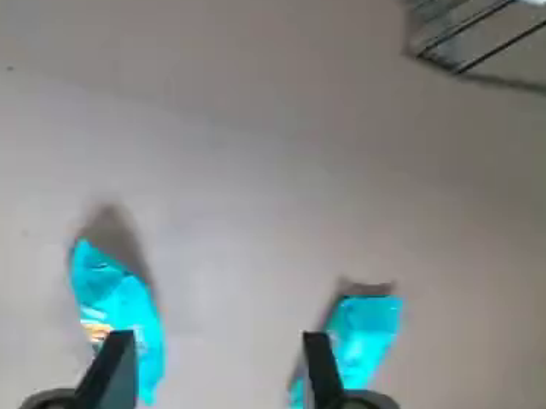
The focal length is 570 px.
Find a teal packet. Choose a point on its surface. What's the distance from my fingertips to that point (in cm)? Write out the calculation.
Where the fingertips would meet: pixel (221, 355), depth ≈ 15.6 cm
Teal packet: pixel (114, 301), depth ≈ 36.7 cm
Forward = object depth − fingertip depth = 36.7 − 15.6 = 21.1 cm
Right of the fingertips ≈ -8.0 cm
Down from the fingertips ≈ 3.9 cm
Total distance = √(forward² + right² + down²) = √(21.1² + (-8.0)² + 3.9²) = 22.9 cm
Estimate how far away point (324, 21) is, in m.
0.38
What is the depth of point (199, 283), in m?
0.44
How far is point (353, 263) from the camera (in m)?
0.47
